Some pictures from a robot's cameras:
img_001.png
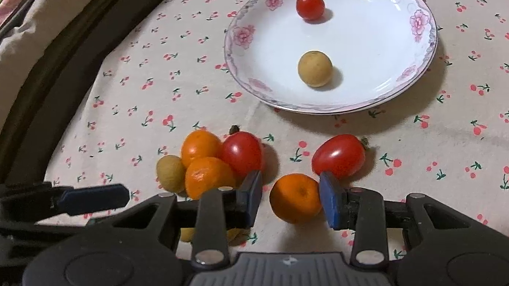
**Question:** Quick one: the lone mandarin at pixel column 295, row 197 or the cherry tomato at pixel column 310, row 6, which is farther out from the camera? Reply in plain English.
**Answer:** The cherry tomato is farther.

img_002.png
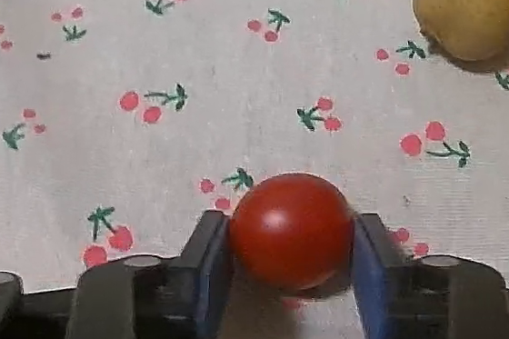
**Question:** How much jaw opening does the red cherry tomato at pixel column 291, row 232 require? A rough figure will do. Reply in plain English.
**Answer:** 1 inch wide.

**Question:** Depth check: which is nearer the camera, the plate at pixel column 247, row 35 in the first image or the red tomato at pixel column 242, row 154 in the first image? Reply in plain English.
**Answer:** The closer one is the red tomato.

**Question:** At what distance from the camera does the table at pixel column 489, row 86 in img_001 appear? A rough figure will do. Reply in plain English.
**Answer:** It's roughly 8 inches from the lens.

